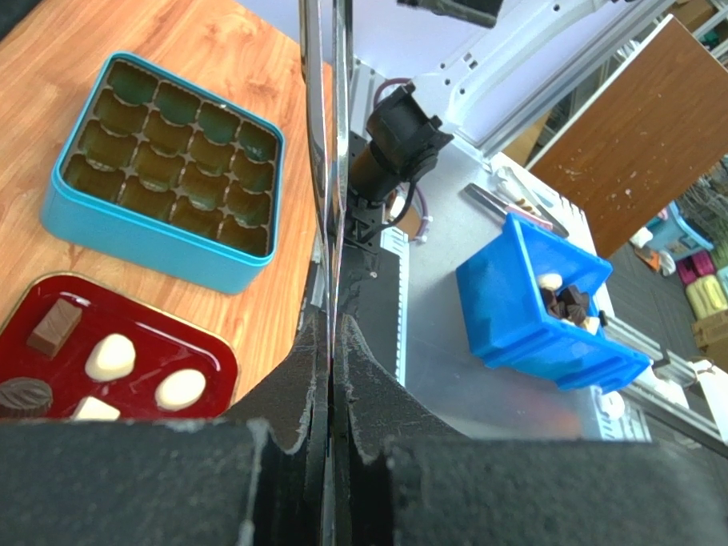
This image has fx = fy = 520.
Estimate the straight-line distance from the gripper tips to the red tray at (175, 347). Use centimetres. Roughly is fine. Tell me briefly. The fingertips are 30 centimeters from the red tray.
